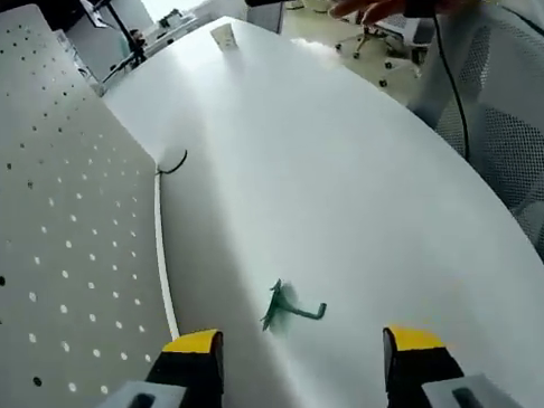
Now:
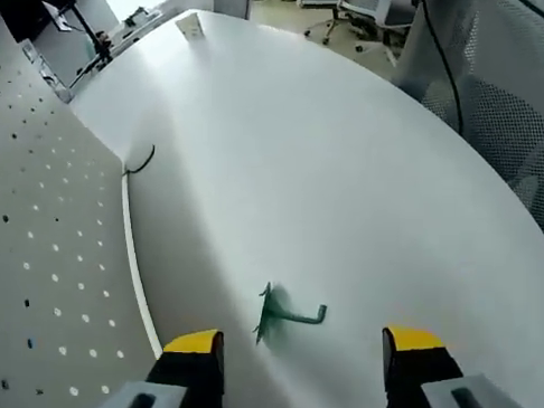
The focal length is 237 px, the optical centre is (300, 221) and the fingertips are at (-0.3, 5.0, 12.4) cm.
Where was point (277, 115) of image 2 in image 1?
[301, 133]
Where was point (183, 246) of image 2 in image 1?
[211, 254]
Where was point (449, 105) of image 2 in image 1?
[459, 131]
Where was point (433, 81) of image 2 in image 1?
[446, 107]
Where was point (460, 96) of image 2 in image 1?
[470, 123]
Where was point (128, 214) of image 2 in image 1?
[159, 216]
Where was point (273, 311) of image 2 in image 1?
[280, 304]
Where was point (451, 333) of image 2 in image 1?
[452, 336]
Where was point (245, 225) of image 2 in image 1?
[264, 229]
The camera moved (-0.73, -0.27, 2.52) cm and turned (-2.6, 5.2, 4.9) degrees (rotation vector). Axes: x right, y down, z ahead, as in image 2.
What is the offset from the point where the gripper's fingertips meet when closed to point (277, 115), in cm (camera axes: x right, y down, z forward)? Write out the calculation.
Match in image 1: (301, 133)
Lens distortion: small
With the camera's turn undone = (301, 133) rotated by (2.6, -5.2, -4.9) degrees = (271, 121)
Shift in x = 271 - 277 = -6 px, too small to triangulate
Estimated depth: about 24.4 cm
Right of the camera: about -2.7 cm
Down from the camera: about -11.8 cm
Offset = (right, down, depth) - fingertips = (-2.7, -11.8, 24.4) - (-0.3, 5.0, 12.4) = (-2.4, -16.8, 12.0) cm
Between the fingers? no
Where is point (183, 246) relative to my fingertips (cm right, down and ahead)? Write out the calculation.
Match in image 1: (211, 254)
Lens distortion: too large to triangulate
Estimated depth: about 19.8 cm
Right of the camera: about -10.8 cm
Down from the camera: about 2.3 cm
Offset = (right, down, depth) - fingertips = (-10.8, 2.3, 19.8) - (-0.3, 5.0, 12.4) = (-10.5, -2.7, 7.4) cm
Between the fingers? no
